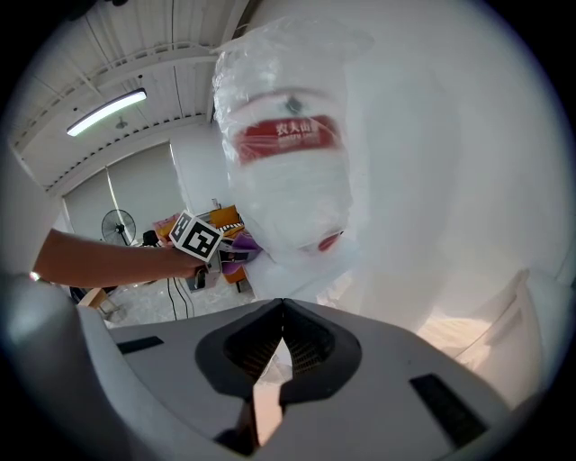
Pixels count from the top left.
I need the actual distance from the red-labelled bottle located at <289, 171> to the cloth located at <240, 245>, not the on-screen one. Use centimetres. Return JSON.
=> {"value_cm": 21.5}
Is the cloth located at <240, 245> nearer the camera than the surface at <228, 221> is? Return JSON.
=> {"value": true}
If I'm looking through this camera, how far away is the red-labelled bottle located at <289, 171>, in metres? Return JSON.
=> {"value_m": 0.202}
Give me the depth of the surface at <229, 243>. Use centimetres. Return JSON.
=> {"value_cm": 32.6}
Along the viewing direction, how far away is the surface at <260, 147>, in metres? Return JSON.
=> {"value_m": 0.186}
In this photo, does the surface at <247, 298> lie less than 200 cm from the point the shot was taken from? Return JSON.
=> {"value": true}
